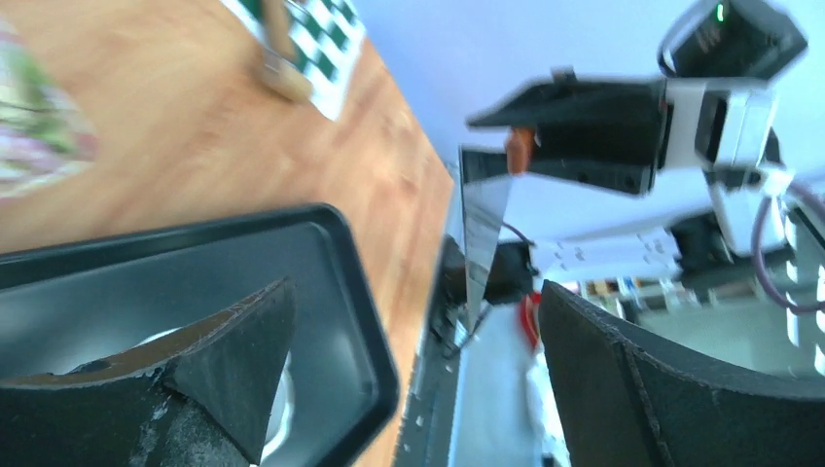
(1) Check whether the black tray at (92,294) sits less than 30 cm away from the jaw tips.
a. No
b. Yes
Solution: b. Yes
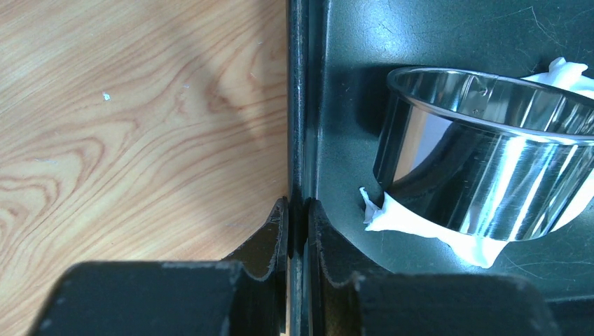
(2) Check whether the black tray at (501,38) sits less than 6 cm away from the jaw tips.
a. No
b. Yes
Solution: a. No
